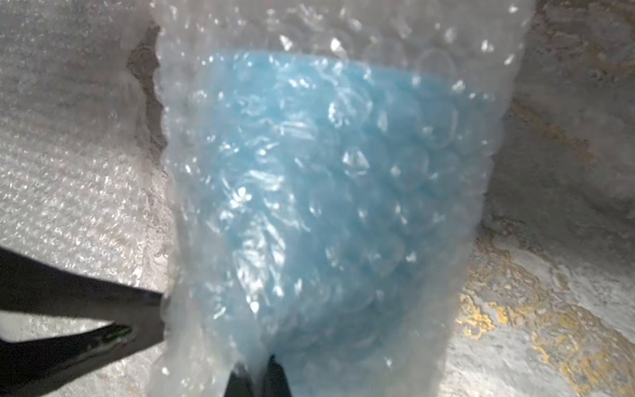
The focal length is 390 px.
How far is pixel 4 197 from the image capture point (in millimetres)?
282

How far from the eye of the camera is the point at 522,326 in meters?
0.173

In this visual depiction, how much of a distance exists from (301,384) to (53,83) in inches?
10.57

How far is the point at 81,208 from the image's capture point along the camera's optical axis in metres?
0.252

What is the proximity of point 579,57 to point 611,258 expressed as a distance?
73 millimetres

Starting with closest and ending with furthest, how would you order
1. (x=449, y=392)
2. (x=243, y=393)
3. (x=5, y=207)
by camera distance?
(x=243, y=393) → (x=449, y=392) → (x=5, y=207)

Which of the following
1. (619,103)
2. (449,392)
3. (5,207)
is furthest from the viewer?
(5,207)

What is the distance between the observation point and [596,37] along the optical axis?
0.159 metres

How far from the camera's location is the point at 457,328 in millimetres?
181

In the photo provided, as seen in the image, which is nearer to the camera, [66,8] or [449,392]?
[449,392]

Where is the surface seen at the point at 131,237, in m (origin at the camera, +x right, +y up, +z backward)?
(-0.121, -0.023, -0.238)

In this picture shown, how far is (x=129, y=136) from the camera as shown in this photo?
23.5cm

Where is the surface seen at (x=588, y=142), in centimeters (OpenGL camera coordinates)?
(10.3, 2.1, -16.2)

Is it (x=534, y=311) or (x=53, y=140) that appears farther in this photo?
(x=53, y=140)

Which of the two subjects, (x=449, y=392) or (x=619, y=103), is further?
(x=449, y=392)

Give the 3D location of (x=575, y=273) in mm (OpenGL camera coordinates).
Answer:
(99, -26, -166)

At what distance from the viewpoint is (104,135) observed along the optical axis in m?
0.242

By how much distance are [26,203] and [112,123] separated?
0.351ft

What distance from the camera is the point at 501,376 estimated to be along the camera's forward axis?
0.580 ft

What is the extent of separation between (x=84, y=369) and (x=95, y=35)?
218 millimetres

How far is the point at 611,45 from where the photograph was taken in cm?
15.8

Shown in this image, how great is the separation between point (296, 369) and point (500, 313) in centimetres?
9.9
